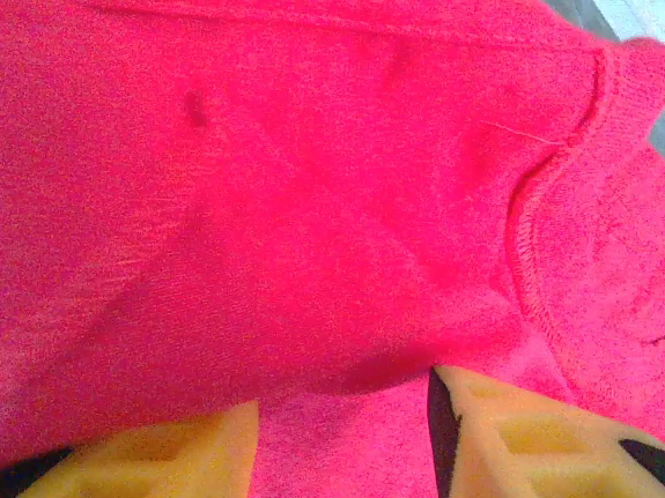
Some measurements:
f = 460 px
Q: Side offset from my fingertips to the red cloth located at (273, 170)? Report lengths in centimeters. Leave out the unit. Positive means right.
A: -1.3
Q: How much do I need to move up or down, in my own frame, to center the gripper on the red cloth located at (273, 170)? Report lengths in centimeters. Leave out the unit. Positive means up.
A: 4.3
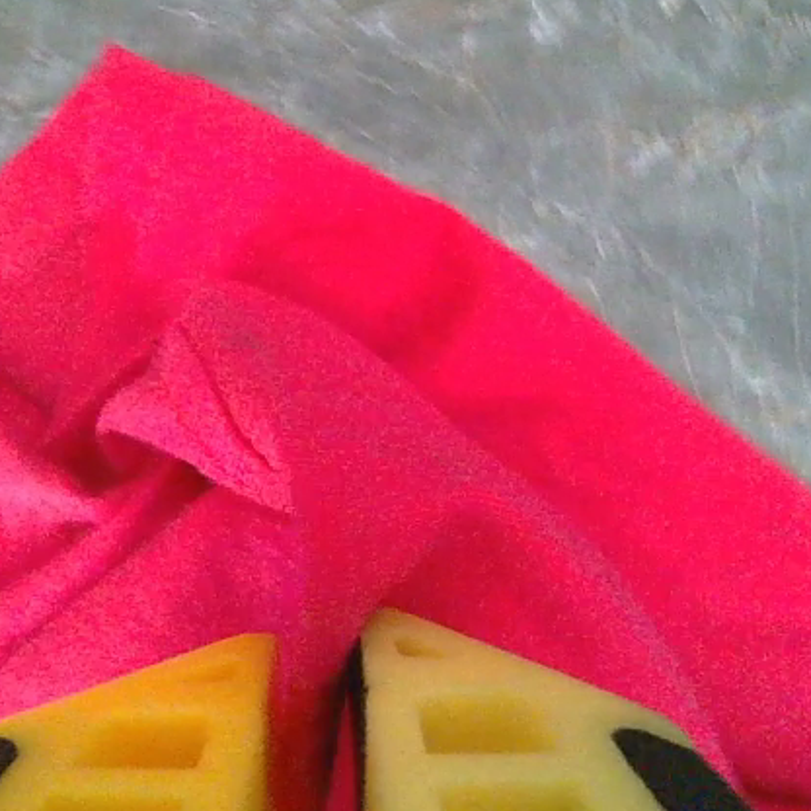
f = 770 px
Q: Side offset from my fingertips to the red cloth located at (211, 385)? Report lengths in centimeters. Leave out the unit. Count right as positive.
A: -1.7
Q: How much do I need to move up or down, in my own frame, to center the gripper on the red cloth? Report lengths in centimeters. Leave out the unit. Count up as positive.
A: 1.3
